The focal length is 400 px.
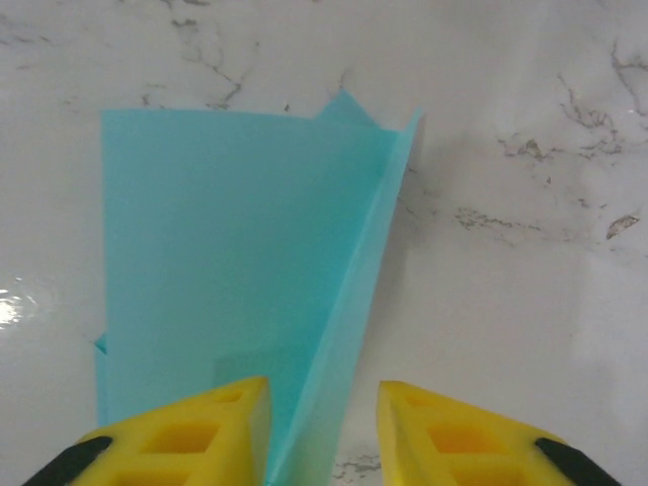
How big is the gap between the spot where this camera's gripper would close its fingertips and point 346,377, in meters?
0.02

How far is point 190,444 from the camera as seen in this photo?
0.07 m

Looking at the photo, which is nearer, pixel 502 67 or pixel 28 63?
pixel 28 63

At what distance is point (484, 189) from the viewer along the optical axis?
128 mm

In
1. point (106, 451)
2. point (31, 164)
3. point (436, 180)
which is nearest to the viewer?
point (106, 451)

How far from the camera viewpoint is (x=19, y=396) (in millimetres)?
101

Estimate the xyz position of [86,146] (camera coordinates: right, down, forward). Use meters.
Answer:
(-0.064, -0.027, 0.106)

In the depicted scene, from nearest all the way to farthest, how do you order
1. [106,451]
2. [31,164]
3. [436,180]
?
[106,451]
[31,164]
[436,180]

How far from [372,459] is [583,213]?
0.11 m

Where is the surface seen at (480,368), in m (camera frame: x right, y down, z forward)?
(0.050, 0.039, 0.126)

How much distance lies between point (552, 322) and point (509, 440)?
0.08 m

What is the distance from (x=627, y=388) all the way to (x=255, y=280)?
5.21 inches

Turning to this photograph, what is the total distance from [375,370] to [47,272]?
94 mm

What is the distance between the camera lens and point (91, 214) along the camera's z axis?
106 mm

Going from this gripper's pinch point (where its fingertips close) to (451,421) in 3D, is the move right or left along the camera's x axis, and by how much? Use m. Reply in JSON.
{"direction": "right", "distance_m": 0.022}

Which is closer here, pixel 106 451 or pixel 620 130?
pixel 106 451

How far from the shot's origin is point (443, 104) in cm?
12.6

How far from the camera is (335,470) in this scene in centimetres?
11.6

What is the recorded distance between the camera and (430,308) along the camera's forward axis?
0.404ft

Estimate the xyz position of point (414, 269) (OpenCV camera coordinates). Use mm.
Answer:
(28, 7, 123)

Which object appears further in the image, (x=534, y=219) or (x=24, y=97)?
(x=534, y=219)

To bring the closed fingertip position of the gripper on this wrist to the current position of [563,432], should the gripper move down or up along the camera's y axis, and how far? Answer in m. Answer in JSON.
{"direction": "down", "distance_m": 0.026}

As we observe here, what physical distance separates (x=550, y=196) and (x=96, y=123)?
141 millimetres

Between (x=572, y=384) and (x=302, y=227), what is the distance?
10.5cm

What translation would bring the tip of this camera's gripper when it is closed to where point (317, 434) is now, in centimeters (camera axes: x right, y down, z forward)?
(-0.2, 1.8, 2.0)

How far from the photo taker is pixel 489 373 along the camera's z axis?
0.13 metres

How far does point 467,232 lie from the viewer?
126 millimetres
